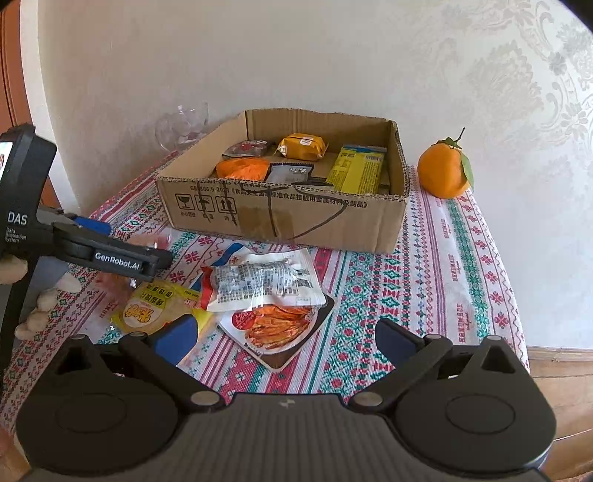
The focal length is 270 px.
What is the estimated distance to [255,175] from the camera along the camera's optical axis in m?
0.337

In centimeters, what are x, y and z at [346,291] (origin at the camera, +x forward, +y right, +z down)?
(23.3, 5.1, 3.2)

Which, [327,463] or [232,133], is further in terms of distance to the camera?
[232,133]

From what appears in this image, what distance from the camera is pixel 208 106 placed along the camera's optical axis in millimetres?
459

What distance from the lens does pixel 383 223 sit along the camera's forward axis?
225 millimetres

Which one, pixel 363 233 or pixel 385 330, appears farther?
pixel 363 233

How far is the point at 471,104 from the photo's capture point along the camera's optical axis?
0.325 metres

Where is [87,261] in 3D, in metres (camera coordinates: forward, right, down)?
(0.149, -0.133, 0.005)

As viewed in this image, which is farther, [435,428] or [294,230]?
[294,230]

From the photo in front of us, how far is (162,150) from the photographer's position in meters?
0.551

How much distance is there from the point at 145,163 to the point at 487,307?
0.715 meters

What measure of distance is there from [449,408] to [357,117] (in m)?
0.432

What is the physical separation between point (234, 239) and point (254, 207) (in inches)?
2.18

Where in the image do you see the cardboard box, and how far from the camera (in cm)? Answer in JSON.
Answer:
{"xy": [289, 218], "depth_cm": 24.8}

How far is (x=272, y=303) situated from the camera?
21.1 centimetres

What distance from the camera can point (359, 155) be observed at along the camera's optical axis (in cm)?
36.5

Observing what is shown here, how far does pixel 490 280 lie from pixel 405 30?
372 mm

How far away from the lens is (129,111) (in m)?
0.499
